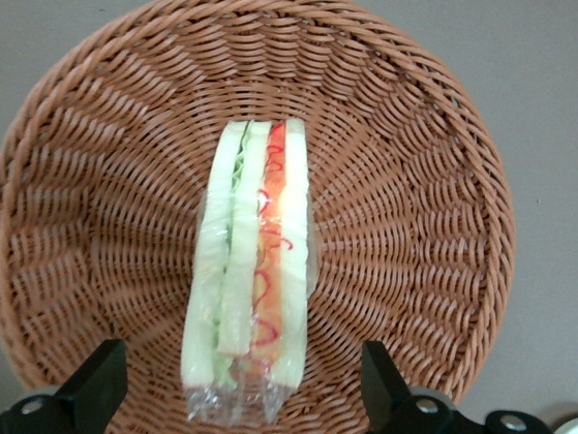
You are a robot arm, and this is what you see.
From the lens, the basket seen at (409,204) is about 269mm away.
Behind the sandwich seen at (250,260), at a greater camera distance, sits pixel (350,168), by 86mm.
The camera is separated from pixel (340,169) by 258mm.
